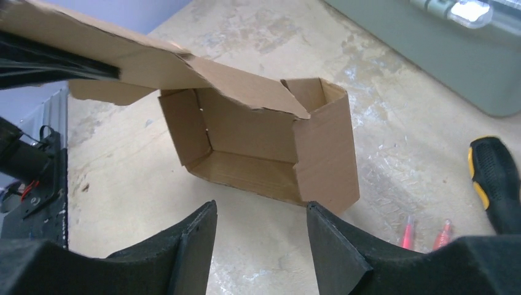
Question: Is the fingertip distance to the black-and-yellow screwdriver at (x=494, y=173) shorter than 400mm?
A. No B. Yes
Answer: B

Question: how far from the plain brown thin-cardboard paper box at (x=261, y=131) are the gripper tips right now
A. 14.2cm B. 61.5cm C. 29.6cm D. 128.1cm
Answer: A

